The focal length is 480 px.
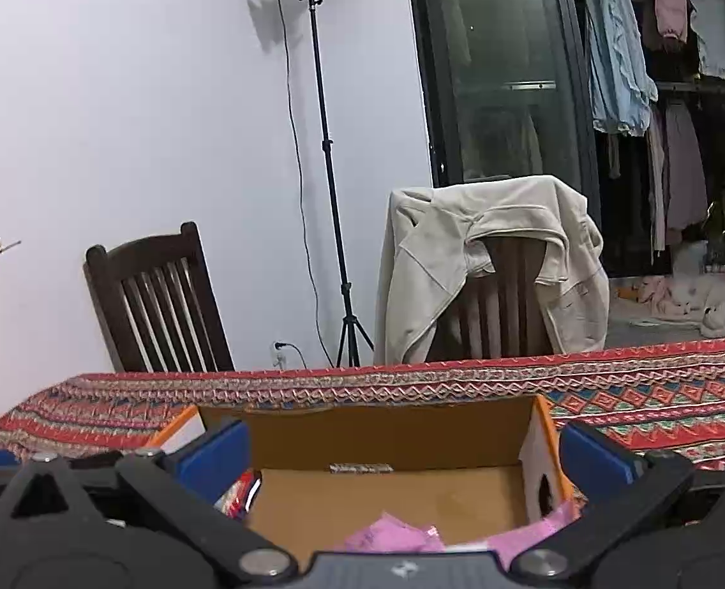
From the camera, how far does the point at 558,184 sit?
1.05m

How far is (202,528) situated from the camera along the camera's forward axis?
0.206 ft

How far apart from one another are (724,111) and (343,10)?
116.02 inches

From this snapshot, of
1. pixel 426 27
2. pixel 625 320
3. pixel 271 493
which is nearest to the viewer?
pixel 271 493

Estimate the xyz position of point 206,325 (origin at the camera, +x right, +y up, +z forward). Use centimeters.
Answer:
(-41.7, -8.0, 122.0)

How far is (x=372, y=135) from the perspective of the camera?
1808mm

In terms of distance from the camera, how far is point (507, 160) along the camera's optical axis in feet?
6.30

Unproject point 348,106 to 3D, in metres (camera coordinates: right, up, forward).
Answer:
(-0.064, 0.739, 1.776)

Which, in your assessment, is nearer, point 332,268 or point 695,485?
point 695,485

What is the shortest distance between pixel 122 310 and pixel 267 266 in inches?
29.52

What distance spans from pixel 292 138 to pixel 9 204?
123.7 centimetres

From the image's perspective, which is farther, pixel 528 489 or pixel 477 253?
pixel 477 253

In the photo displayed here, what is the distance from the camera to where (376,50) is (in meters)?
1.74

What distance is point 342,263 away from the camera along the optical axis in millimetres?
1876

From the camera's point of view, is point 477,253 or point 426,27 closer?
point 477,253

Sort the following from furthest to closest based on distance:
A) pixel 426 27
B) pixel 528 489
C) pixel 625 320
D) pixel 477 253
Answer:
1. pixel 625 320
2. pixel 426 27
3. pixel 477 253
4. pixel 528 489

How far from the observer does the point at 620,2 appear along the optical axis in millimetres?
1916

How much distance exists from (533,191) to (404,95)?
37.06 inches

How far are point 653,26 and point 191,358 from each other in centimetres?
276.6

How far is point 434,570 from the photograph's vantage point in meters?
0.05

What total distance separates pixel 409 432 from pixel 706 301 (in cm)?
301.1

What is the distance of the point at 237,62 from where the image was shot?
1491 millimetres

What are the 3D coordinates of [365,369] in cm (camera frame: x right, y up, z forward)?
(0.3, -10.5, 65.9)
